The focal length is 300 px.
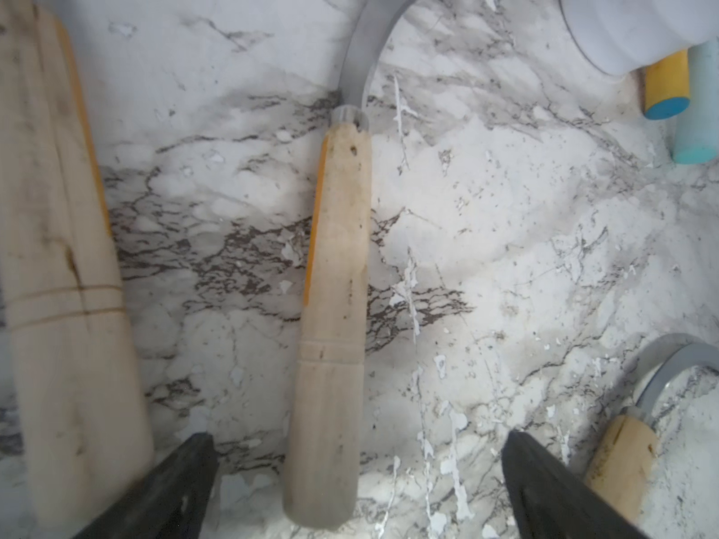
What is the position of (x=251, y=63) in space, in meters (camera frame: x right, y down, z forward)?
(-0.047, -0.083, 0.130)

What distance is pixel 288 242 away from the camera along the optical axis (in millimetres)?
124

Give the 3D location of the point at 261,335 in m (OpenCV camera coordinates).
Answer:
(-0.037, 0.024, 0.114)

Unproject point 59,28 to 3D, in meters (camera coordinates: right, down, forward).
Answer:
(-0.088, -0.066, 0.088)

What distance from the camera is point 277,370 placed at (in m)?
0.11

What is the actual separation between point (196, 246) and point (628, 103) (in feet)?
1.09

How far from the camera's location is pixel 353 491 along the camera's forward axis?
98 millimetres

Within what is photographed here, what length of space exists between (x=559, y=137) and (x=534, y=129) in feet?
0.08

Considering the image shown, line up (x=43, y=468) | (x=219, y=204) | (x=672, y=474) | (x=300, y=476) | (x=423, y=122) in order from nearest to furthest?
(x=43, y=468), (x=300, y=476), (x=219, y=204), (x=423, y=122), (x=672, y=474)

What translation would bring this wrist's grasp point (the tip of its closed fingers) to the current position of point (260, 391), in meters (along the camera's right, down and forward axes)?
(-0.035, -0.010, 0.016)

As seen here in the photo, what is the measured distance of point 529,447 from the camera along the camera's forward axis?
0.09 meters

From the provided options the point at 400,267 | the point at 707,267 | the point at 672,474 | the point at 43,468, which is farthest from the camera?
the point at 707,267

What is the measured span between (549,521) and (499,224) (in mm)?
130

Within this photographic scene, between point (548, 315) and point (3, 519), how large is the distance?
0.756 feet

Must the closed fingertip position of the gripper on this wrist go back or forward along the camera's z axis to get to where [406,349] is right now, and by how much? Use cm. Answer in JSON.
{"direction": "forward", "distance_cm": 4.3}

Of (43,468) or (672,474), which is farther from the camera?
(672,474)

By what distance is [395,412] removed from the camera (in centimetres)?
13.0

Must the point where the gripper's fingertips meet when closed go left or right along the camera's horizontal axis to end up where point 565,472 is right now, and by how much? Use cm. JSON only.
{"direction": "right", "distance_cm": 5.4}

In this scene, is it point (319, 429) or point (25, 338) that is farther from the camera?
point (319, 429)

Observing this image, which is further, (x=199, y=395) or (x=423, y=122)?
(x=423, y=122)

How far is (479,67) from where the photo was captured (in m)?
0.19

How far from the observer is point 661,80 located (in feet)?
0.80

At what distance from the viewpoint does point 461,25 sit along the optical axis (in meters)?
0.19

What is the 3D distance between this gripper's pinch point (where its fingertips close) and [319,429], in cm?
1.2

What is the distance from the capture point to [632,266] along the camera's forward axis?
8.57 inches

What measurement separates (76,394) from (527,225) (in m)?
0.21

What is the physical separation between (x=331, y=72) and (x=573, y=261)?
176 mm
